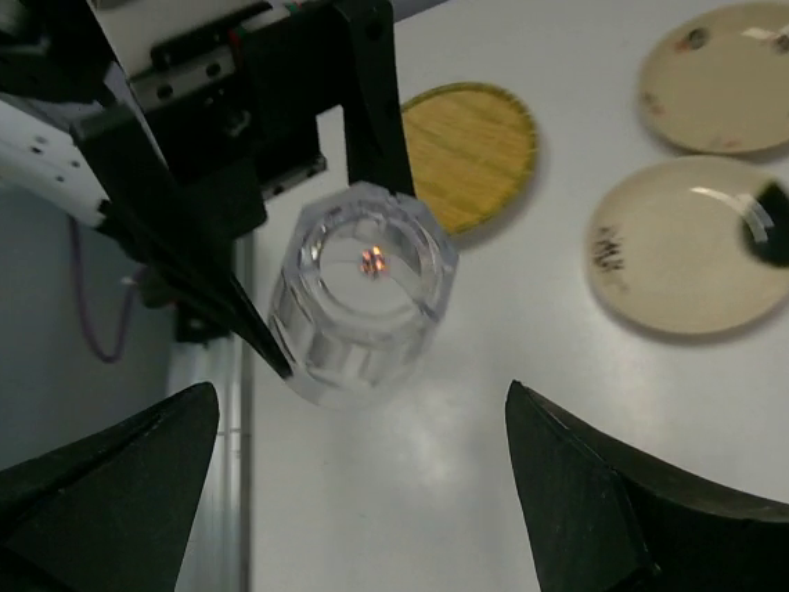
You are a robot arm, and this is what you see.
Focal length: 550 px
Q: Measured only along the gripper's pointing direction, how far away from the fingertips is the cream plate at (695, 242)? Tell me briefly.
A: 25.1 centimeters or so.
Q: Looking down from my wrist, is the woven plate at (471, 137) off to my left? Return a boolean.
A: False
Q: Question for the scene: gripper goes 70 centimeters ahead in its facing direction — is the woven plate at (471, 137) still beyond it? Return a boolean.
A: False
Q: Which way, and how far, should the hand shift sideways to be centered on the cream plate at (695, 242)? Tell me briefly.
A: Probably 25.6 centimeters to the right.
